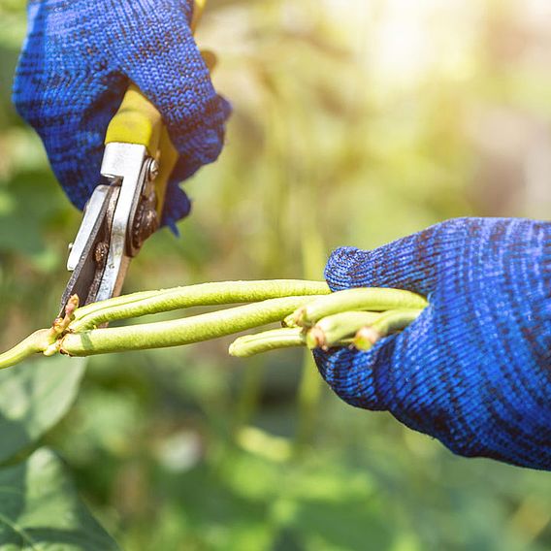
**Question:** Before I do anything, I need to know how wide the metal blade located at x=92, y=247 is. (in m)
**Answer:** 0.014 m wide.

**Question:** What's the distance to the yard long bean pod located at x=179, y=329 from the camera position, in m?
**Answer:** I'd say 0.459 m.

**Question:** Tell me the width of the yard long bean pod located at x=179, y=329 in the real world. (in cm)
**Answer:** I'd say 0.9 cm.

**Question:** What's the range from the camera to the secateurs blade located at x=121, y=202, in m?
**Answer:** Its depth is about 0.519 m.

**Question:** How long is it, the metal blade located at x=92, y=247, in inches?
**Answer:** I'd say 2.2 in.

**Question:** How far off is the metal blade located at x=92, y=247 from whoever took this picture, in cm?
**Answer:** Its depth is about 50.8 cm.

